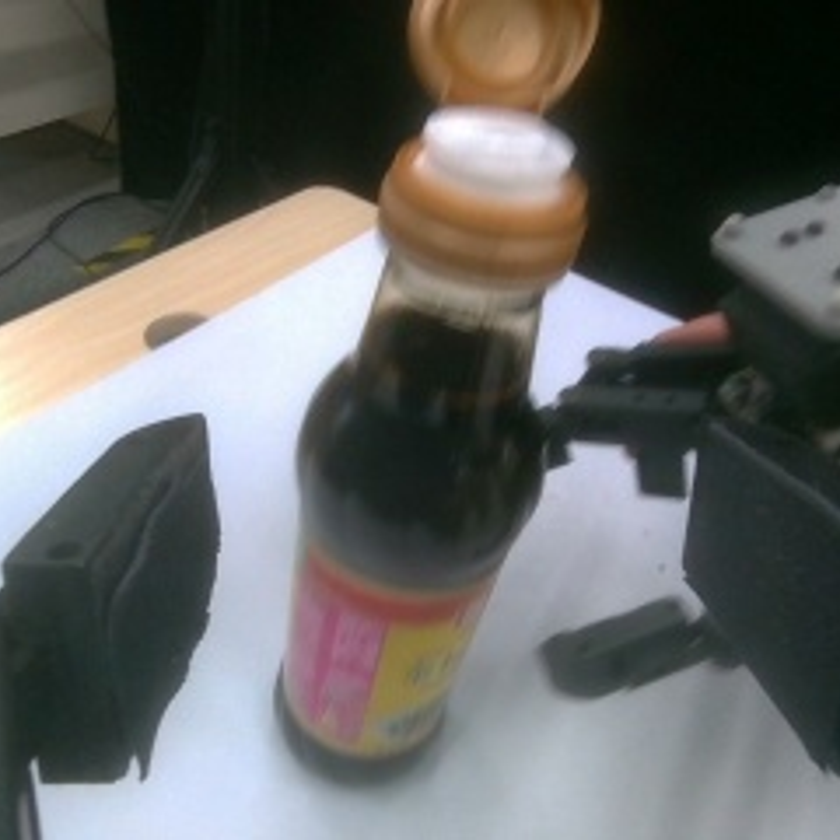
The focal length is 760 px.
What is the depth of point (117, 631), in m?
0.069
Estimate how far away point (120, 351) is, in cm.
48.3
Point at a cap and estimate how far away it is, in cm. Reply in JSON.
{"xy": [498, 50], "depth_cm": 15.3}
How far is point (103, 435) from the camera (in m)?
0.397
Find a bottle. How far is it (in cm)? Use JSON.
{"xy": [421, 467], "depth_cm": 17.5}
